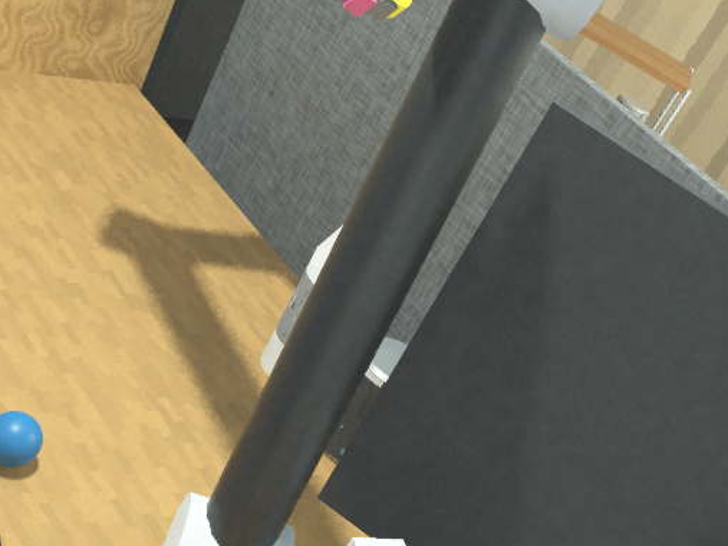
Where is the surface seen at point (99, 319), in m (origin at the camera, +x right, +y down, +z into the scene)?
(-0.248, 0.044, 1.055)

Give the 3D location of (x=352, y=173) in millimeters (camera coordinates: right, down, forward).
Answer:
(-14, -124, 1400)

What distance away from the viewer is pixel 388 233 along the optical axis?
59.5 cm

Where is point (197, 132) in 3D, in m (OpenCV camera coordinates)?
(-0.239, -0.200, 1.623)

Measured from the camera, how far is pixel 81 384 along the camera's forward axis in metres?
0.970

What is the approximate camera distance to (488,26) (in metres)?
0.554

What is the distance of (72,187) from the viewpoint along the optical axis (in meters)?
1.222

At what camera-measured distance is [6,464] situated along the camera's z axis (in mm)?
841

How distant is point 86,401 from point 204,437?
0.347 feet

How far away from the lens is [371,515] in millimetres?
787

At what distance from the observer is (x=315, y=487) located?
3.258ft

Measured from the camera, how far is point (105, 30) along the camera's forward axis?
141.4 cm

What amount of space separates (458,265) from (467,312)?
3.2 cm

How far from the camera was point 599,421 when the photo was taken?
2.267ft
